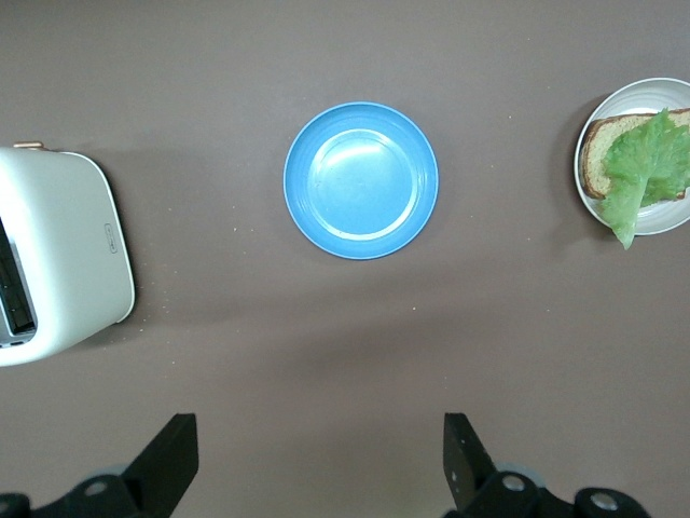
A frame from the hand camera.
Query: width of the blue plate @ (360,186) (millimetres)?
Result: Approximately 200 mm.
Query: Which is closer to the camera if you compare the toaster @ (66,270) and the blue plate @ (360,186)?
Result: The toaster.
